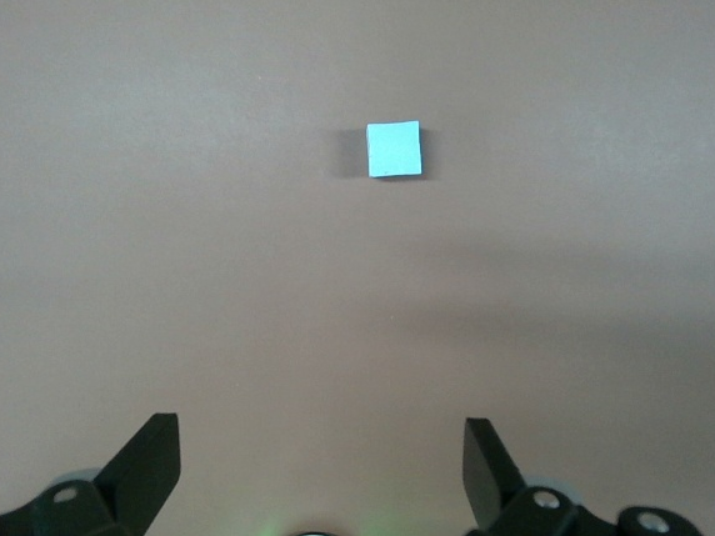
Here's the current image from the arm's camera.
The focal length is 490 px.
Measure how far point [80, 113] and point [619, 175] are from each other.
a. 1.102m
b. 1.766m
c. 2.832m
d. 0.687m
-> d
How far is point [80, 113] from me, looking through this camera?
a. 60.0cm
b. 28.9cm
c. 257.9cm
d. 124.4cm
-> a
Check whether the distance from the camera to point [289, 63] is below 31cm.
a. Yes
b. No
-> b
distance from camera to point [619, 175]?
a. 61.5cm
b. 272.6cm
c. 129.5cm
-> a
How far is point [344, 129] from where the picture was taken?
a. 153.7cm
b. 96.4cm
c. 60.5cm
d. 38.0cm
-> c
